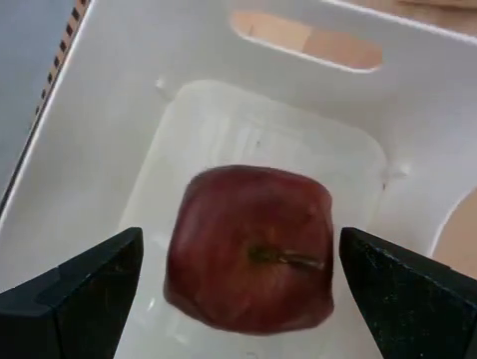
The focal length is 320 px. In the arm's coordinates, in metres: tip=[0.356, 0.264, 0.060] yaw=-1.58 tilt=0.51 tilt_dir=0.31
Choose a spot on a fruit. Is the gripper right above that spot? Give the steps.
Fruit: at (249, 256)
Going straight down, the gripper lands at: (239, 239)
Gap right in the image ≈ 0.004 m
Gap up in the image ≈ -0.004 m
Image right, in the arm's axes = (cos(yaw), sin(yaw)) = (cos(-1.58), sin(-1.58)) = (-0.009, -1.000)
Image up, in the arm's axes = (-sin(yaw), cos(yaw)) = (1.000, -0.009)
Move = gap right · image right + gap up · image up = 0.004 · (-0.009, -1.000) + (-0.004) · (1.000, -0.009) = (-0.004, -0.004) m
Target = tip + move = (0.356, 0.264) + (-0.004, -0.004) = (0.352, 0.260) m
Distance to move = √((-0.004)² + (-0.004)²) = 0.006 m
Lined up (within 0.02 m)? 0.006 < 0.02, so yes
